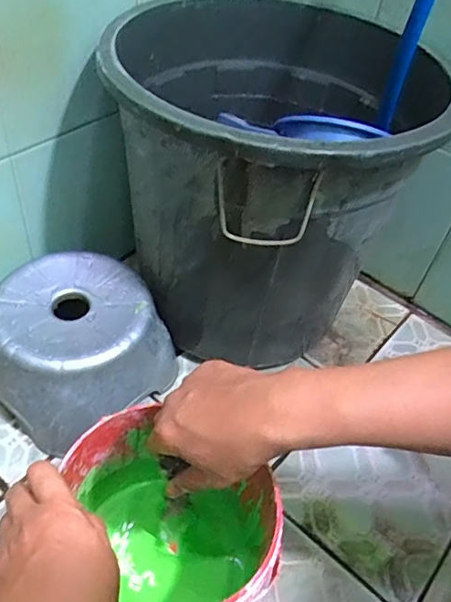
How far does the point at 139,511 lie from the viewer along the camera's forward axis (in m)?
0.552

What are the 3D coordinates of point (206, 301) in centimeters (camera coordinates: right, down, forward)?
(-2.3, 0.1, 64.5)

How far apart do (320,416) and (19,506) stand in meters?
0.213

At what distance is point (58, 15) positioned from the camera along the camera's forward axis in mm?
570

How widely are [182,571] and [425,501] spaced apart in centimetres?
30.2

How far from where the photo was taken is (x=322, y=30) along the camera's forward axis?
28.64 inches

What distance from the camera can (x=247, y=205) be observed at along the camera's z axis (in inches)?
19.50

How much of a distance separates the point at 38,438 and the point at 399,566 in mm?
434

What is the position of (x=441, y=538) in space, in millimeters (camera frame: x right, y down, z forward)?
(246, 271, 608)

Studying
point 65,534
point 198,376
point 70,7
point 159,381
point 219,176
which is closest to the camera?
point 65,534

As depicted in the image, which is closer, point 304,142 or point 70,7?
point 304,142

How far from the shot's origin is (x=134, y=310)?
0.616 metres

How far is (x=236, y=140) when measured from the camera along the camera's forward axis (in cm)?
42.7

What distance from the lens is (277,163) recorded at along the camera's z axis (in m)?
0.434

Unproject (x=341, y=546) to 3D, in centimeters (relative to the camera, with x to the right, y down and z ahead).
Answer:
(12.9, 27.3, 58.8)

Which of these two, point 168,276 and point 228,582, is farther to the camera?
point 168,276

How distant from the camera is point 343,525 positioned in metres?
0.605

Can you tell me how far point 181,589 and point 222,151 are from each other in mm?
426

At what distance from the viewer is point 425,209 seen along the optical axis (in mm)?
739

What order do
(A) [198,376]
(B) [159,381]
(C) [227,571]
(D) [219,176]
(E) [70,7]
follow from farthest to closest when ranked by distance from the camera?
(B) [159,381] > (E) [70,7] > (C) [227,571] > (D) [219,176] > (A) [198,376]

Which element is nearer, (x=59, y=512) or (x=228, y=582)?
(x=59, y=512)

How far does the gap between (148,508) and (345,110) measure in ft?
1.945

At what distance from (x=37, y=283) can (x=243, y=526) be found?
14.40 inches
